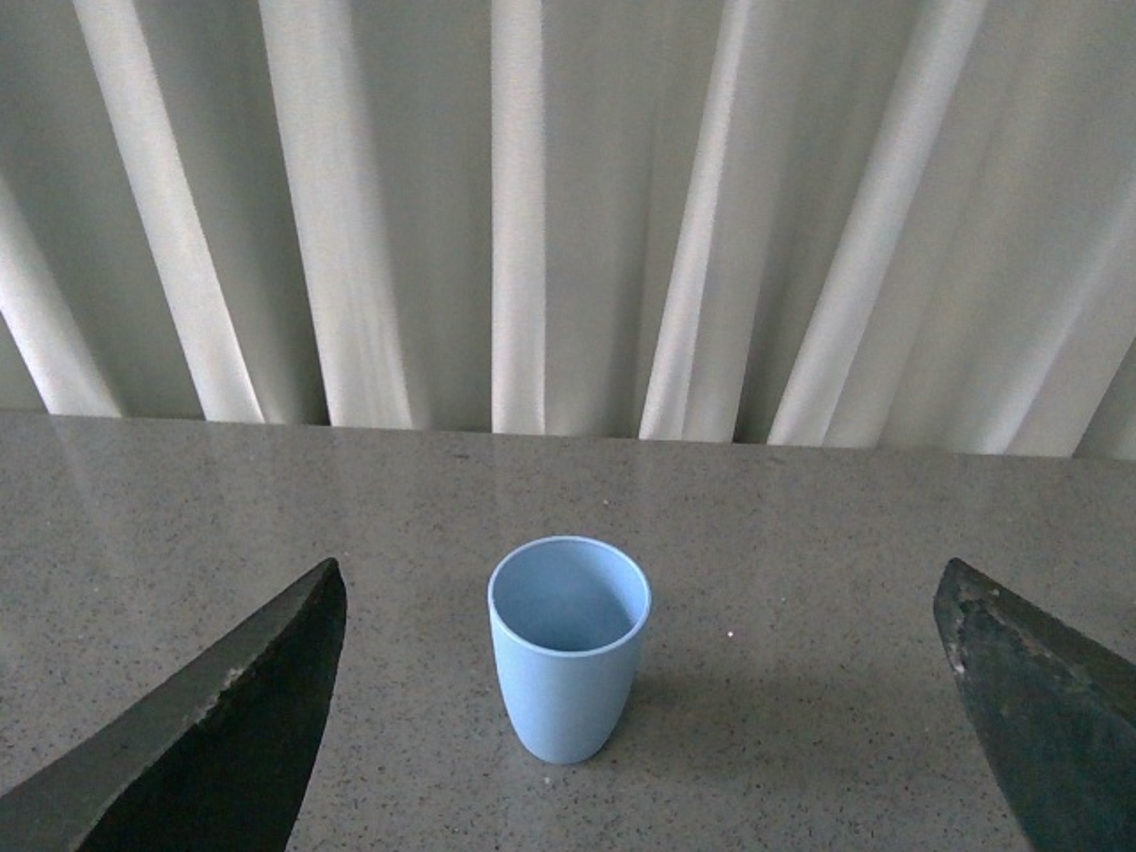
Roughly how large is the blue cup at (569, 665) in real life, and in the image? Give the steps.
True span ~ 11.6 cm
Edges: (569, 536), (569, 762)
Span in the image = 762 - 536 = 226 px
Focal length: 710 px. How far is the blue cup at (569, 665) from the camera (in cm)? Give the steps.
Distance from the camera = focal length * true span / span in the image = 710 * 11.6 / 226 = 36.4 cm
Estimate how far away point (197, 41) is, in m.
0.48
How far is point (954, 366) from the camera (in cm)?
62.1
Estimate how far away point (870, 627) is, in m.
0.46
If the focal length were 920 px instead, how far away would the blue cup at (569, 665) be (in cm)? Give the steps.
Distance from the camera = focal length * true span / span in the image = 920 * 11.6 / 226 = 47.2 cm
